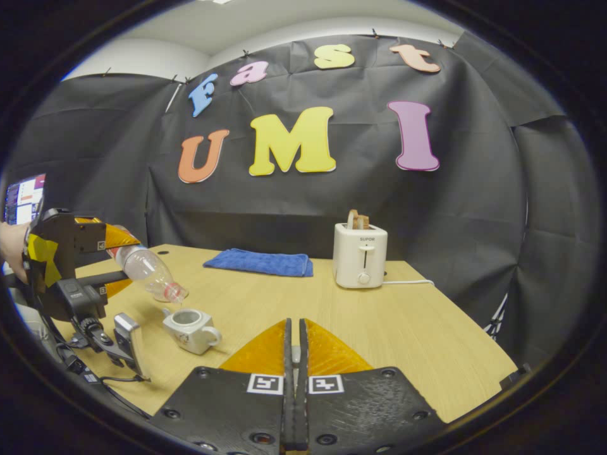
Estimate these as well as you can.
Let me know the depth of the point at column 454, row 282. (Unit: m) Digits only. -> 0.551
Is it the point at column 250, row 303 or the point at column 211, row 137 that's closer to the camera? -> point at column 250, row 303
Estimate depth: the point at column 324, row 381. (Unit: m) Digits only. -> 0.060
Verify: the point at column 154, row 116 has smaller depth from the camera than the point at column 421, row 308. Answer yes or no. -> No.
